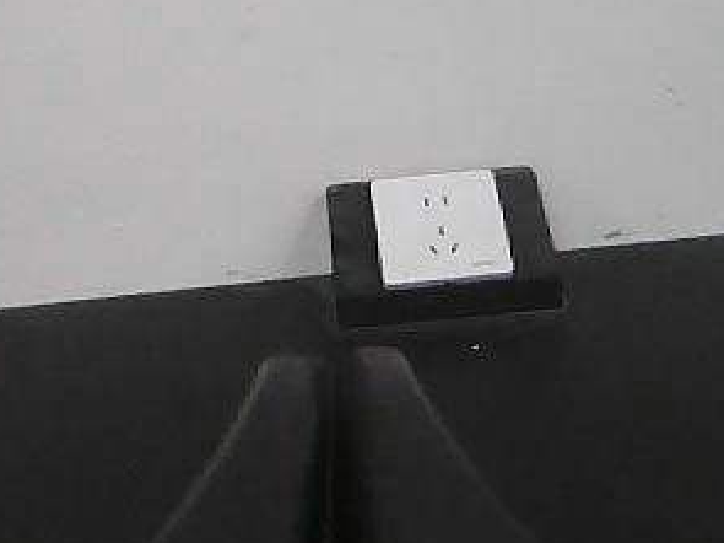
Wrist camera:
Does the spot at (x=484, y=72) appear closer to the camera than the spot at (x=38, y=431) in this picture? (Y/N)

N

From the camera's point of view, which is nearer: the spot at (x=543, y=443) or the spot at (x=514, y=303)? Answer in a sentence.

Pretty sure it's the spot at (x=543, y=443).

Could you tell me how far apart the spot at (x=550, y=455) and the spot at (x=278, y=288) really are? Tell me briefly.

Close to 273 mm.

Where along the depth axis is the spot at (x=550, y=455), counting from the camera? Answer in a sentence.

It's roughly 642 mm from the lens.

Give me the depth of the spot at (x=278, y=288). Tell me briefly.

About 850 mm.

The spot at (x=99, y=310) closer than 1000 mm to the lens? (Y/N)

Y

